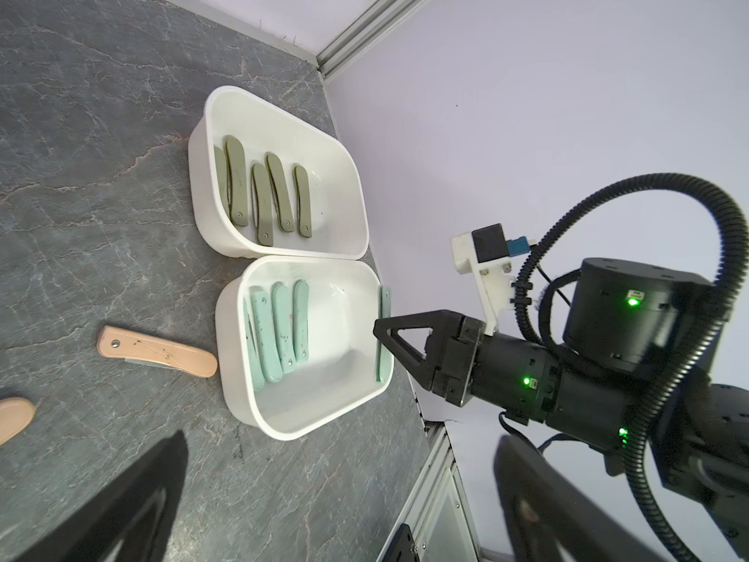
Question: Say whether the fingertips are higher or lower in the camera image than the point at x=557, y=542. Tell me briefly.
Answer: The fingertips are higher in the camera image.

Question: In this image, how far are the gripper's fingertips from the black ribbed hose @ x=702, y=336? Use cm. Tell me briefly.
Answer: The straight-line distance between the gripper tips and the black ribbed hose @ x=702, y=336 is 20.0 cm.

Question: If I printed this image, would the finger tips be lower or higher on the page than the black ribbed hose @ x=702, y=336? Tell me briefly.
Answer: The finger tips are lower in the image.

